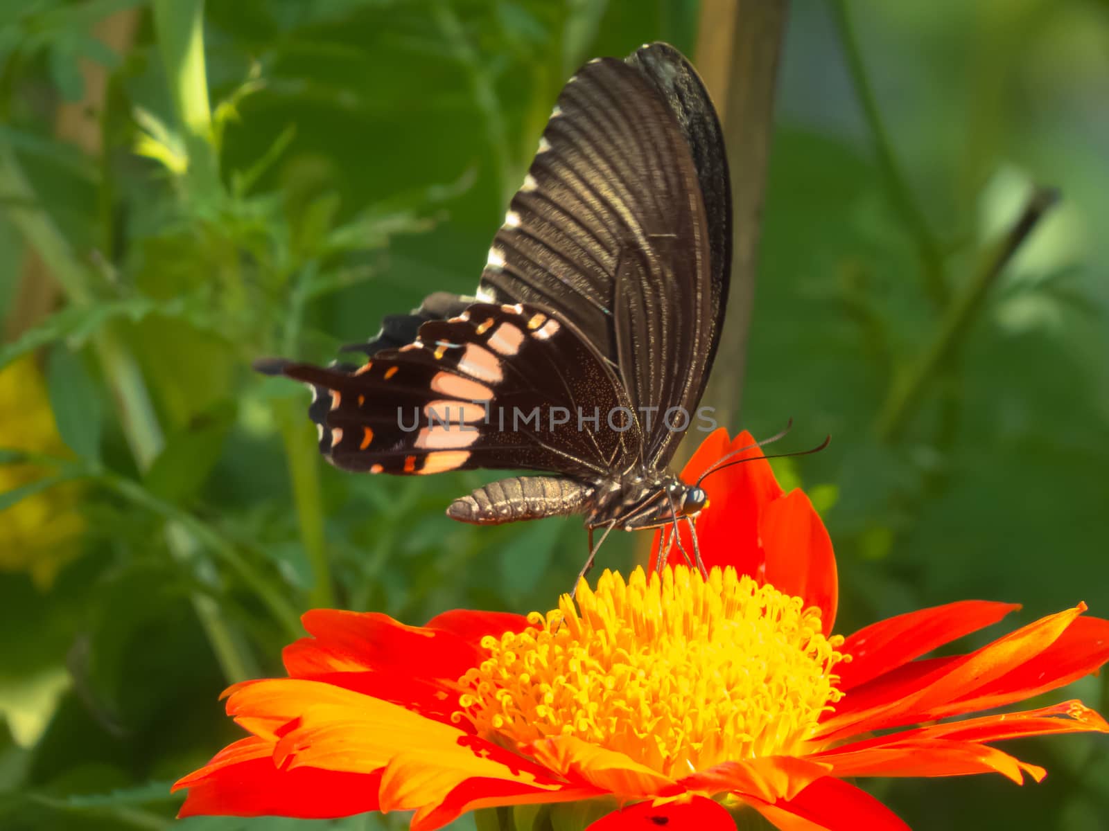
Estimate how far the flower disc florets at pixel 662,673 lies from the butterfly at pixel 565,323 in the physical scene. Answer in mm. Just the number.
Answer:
42
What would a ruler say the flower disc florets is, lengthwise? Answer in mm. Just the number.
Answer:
37
